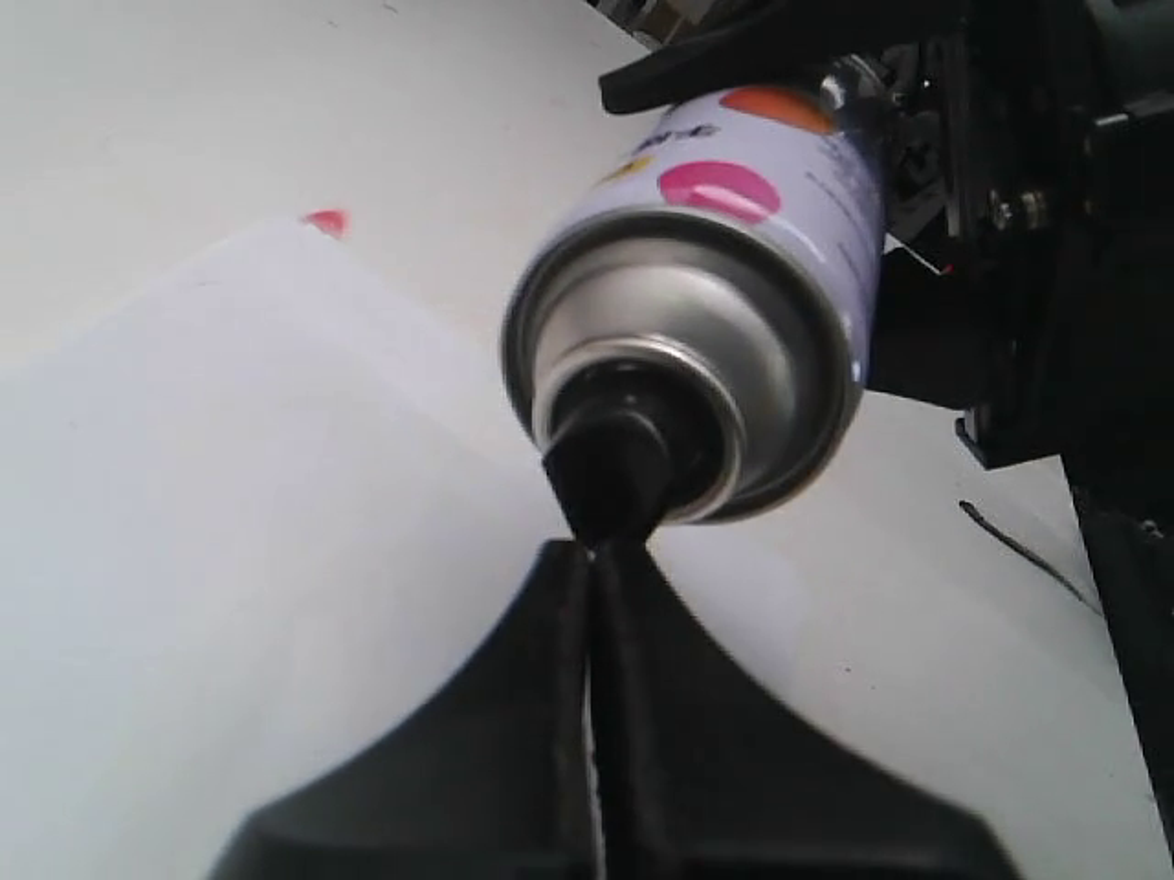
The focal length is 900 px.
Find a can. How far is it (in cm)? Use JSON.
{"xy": [719, 261], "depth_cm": 13.8}
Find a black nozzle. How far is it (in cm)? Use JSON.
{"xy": [633, 453], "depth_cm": 12.7}
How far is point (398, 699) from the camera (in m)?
0.216
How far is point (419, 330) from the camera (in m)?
0.315
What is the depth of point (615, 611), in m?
0.095
